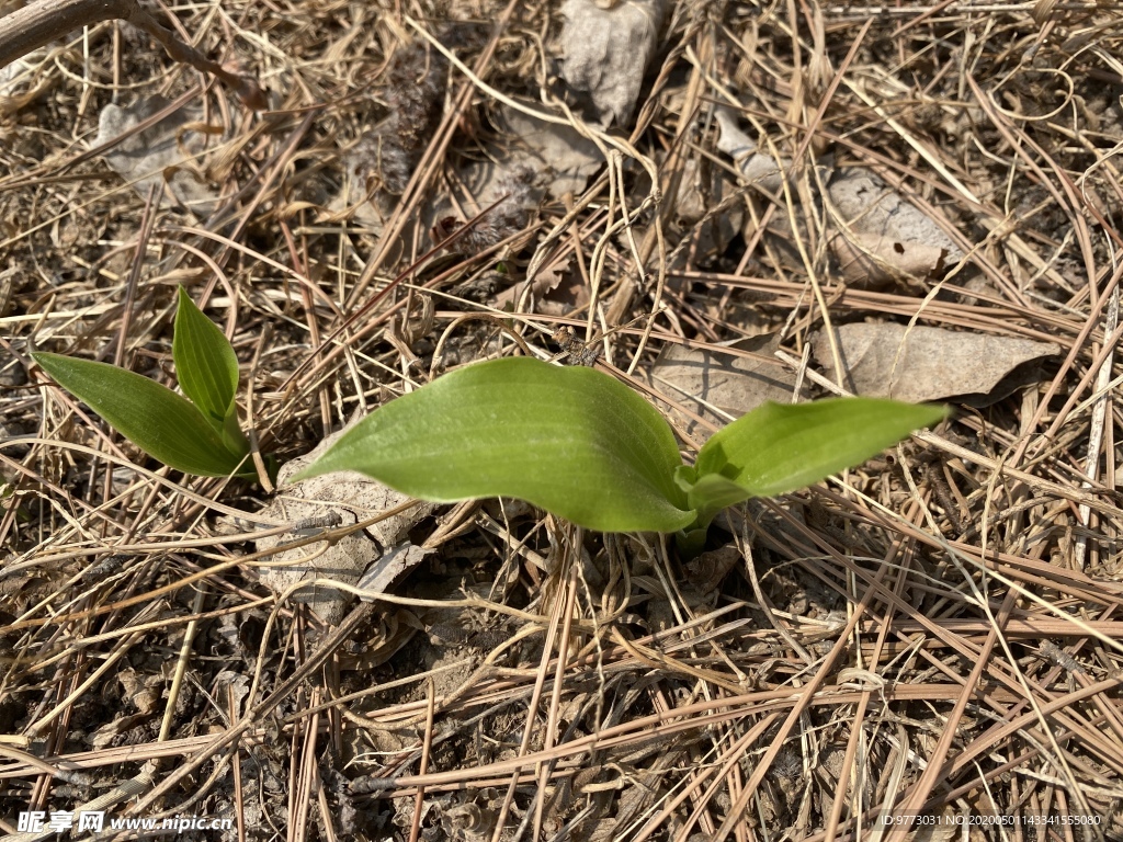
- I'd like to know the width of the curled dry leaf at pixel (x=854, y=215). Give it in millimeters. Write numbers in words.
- twenty-three millimetres
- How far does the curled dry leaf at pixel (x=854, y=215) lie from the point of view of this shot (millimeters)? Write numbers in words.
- two hundred twenty-nine millimetres
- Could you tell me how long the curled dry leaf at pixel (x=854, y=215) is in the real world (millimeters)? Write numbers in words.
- sixty-six millimetres
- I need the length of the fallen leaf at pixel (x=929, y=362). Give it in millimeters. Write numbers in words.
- fifty-five millimetres
